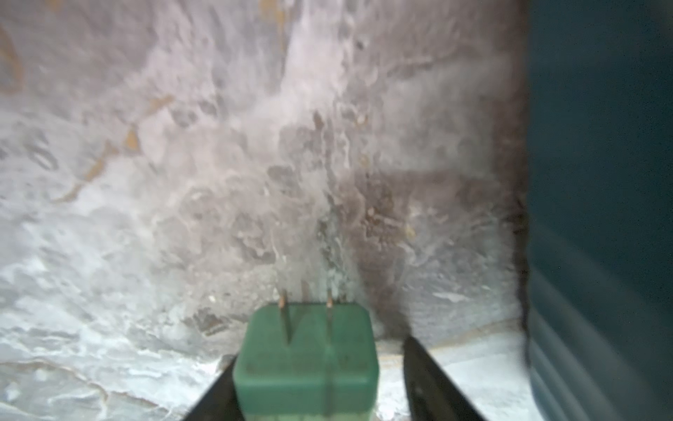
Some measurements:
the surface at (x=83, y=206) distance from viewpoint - 66 mm
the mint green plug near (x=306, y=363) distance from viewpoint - 68 mm
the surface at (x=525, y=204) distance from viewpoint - 68 mm
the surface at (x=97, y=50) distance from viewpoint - 50 mm
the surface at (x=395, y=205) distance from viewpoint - 67 mm
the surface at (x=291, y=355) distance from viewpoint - 70 mm
